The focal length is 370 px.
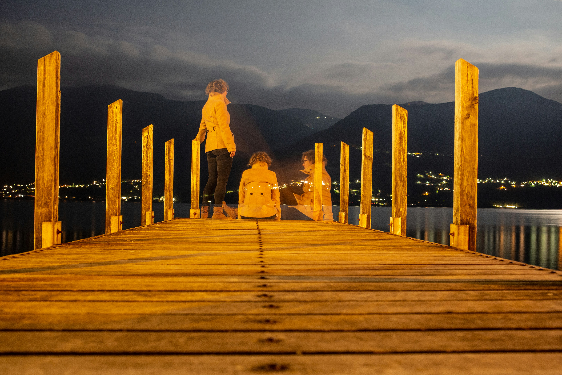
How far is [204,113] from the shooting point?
20.7 ft

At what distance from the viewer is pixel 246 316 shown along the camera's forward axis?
1354 mm

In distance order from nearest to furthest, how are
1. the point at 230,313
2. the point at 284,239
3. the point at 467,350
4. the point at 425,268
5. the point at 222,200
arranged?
the point at 467,350 → the point at 230,313 → the point at 425,268 → the point at 284,239 → the point at 222,200

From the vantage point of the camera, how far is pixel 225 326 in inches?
49.1

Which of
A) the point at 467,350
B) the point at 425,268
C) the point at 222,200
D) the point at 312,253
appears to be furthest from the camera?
the point at 222,200

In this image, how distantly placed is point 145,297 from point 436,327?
3.80ft

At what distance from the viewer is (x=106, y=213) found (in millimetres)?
4684

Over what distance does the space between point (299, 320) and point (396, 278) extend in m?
0.86

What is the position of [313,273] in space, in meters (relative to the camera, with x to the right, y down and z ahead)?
(0.19, 0.49, 2.11)

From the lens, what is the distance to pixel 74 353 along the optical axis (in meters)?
1.05

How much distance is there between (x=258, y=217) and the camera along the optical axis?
23.0ft

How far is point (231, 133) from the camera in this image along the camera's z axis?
19.8 ft

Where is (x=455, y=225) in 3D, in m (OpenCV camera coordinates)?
(1.68, 0.37, 3.57)

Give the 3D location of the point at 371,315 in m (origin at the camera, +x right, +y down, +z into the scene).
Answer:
(0.34, 0.48, 1.38)

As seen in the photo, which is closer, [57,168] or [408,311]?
[408,311]

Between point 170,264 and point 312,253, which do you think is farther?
point 312,253

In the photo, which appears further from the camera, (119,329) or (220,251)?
(220,251)

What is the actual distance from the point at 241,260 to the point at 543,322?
172cm

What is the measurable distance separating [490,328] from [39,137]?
12.1ft

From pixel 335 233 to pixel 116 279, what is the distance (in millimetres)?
3116

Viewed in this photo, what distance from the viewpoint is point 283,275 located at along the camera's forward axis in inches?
81.6

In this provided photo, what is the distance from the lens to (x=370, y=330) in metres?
1.23

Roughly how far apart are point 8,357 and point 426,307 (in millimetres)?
1402
